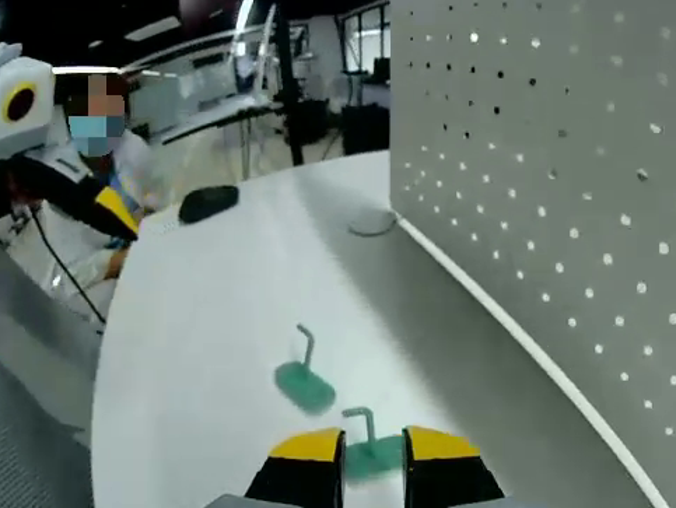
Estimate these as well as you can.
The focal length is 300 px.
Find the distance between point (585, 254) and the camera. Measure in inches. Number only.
4.9
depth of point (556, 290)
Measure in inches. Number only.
5.9
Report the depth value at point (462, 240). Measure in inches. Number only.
9.2
